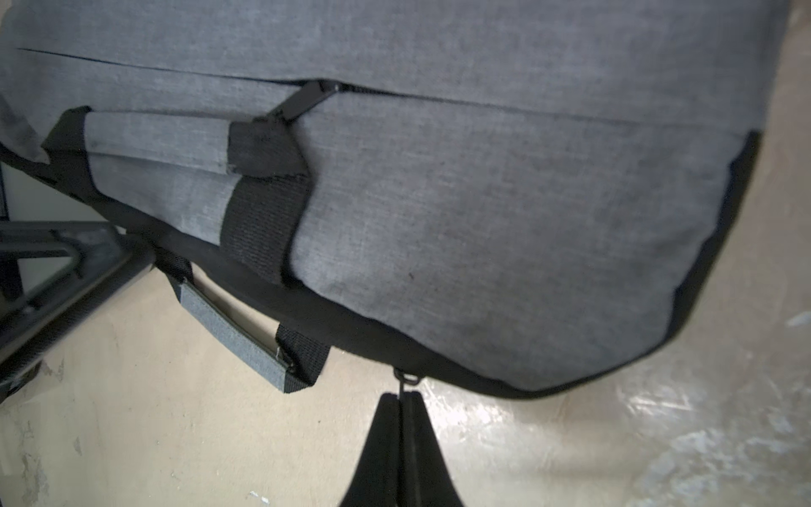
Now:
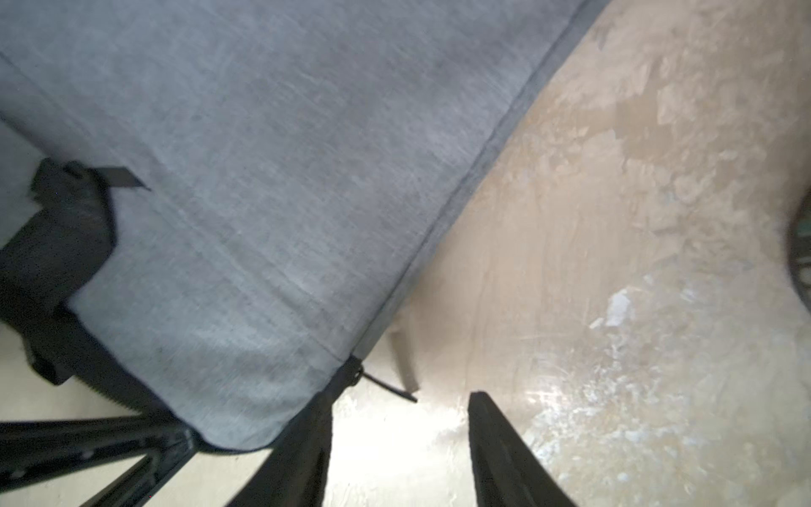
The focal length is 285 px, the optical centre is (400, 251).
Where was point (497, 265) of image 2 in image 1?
hidden
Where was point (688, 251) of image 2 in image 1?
out of view
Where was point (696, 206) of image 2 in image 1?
out of view
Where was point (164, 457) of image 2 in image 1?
moved
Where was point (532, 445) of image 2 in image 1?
[671, 475]
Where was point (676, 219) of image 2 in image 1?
out of view
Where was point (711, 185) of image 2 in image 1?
out of view
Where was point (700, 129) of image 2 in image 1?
out of view
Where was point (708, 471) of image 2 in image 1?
out of view
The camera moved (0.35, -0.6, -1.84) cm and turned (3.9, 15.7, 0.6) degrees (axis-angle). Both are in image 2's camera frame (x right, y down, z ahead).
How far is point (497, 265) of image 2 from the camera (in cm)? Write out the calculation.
Match in image 1: hidden, so can't triangulate
Depth ≈ 14.0 cm
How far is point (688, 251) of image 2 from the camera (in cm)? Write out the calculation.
Match in image 1: out of view, so can't triangulate
Depth ≈ 12.9 cm
